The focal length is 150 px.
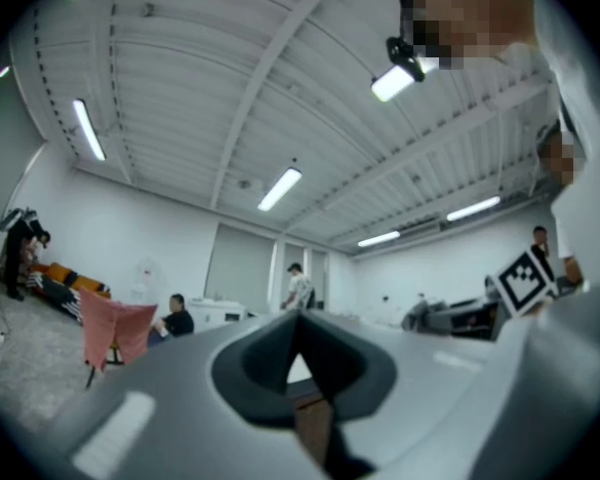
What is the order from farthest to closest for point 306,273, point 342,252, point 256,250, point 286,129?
point 342,252 > point 306,273 > point 256,250 > point 286,129

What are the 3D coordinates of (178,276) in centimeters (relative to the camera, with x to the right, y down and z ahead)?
(-236.2, 73.3, 251.7)

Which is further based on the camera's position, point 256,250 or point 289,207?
point 256,250

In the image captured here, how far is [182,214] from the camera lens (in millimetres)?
2791

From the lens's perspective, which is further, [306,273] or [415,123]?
[306,273]

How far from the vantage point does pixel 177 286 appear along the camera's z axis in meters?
2.46

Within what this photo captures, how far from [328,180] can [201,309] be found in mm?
3047

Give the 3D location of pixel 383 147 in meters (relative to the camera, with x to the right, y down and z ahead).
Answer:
(1.101, -1.215, 1.699)

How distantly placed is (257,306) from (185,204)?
2850mm

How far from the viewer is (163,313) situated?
7.103 ft

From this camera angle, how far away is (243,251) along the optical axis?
353.5 centimetres

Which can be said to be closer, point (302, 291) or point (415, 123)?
point (415, 123)

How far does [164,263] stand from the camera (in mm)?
2399

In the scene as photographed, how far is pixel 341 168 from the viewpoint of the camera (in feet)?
7.14

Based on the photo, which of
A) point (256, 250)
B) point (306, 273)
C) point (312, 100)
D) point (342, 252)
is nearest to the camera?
point (312, 100)

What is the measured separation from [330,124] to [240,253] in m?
3.13

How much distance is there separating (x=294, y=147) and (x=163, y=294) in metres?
3.42

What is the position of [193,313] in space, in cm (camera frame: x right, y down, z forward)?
(-175.2, 123.0, 211.1)

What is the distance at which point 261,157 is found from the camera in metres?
2.02

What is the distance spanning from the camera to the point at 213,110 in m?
1.30

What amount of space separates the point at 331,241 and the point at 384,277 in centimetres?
208.4

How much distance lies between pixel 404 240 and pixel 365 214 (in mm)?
1678

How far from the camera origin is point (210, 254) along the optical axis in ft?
9.85
